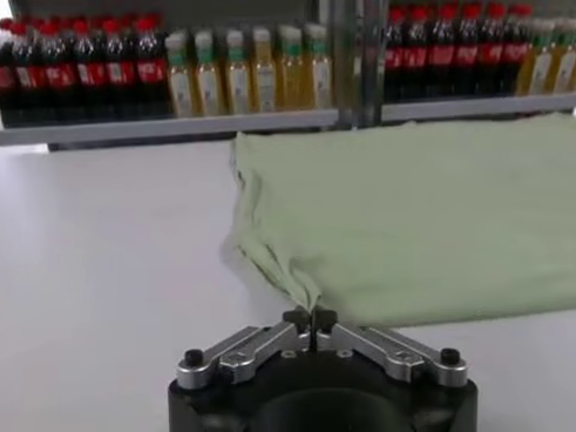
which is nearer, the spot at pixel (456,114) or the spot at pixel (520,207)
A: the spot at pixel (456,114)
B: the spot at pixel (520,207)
B
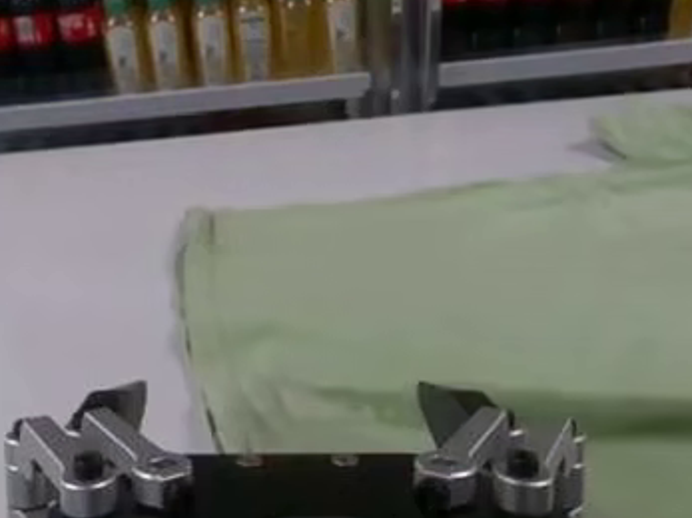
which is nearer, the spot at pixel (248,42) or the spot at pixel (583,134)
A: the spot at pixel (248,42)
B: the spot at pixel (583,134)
B
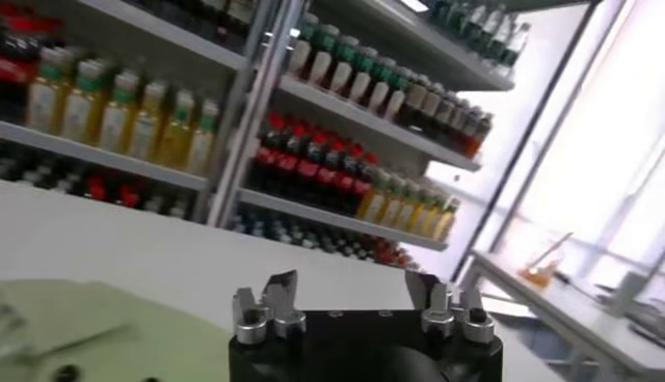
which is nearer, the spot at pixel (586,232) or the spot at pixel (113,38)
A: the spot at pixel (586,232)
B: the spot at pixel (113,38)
B
